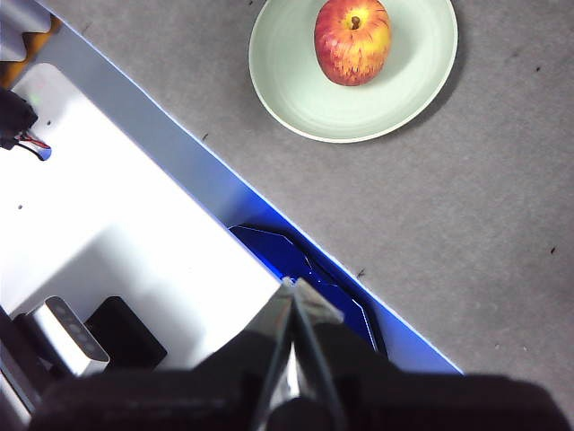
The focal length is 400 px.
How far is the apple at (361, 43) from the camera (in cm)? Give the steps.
Physical size ≈ 6.7 cm
Edges: (315, 43), (390, 43)
Size in the image = 390 - 315 = 75 px
Depth = focal length × physical size / size in the image = 400 × 6.7 / 75 = 35.7 cm
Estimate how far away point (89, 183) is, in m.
0.462
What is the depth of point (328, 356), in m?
0.085
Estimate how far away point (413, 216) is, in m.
0.379
